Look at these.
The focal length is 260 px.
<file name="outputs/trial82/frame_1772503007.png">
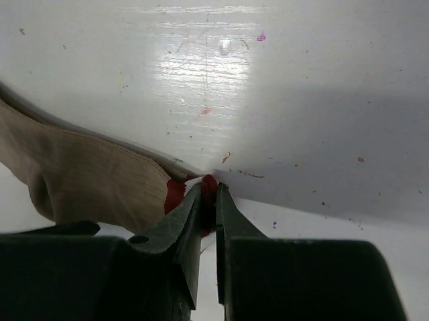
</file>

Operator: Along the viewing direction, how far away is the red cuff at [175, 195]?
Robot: ~15.8 centimeters
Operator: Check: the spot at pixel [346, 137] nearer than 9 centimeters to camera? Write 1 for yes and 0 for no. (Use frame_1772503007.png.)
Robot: 0
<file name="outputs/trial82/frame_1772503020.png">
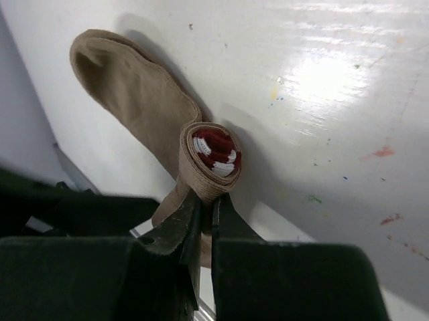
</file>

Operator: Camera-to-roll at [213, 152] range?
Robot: ~12.8 centimeters
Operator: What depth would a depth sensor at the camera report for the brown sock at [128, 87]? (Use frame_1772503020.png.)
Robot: ~18.4 centimeters
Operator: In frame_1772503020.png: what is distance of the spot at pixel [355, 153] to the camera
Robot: ~9.6 centimeters
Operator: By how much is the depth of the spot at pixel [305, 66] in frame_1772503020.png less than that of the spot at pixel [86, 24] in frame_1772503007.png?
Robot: 2.4 centimeters
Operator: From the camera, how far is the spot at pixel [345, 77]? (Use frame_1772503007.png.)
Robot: ~9.8 centimeters
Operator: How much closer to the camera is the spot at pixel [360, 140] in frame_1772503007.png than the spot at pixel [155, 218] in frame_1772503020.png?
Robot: 7.2 centimeters
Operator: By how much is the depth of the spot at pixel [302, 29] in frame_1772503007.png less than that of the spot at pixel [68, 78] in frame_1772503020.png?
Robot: 22.7 centimeters
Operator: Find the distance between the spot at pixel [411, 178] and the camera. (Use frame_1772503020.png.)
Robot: ~8.6 centimeters
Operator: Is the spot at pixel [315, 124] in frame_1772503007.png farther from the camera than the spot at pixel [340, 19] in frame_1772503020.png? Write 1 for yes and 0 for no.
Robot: 1
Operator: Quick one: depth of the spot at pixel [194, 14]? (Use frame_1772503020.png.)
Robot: ~12.6 centimeters
